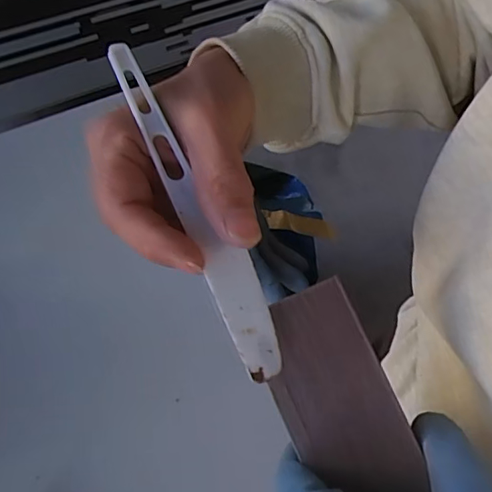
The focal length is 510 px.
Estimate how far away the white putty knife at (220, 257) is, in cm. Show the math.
Opposite edges: (125, 44), (272, 375)
True size across the line of sight: about 15.7 cm
Apparent size = sqrt((272 - 125)^2 + (375 - 44)^2) = 362 px
Depth = focal length * true size / apparent size = 510 * 15.7 / 362 = 22.1 cm
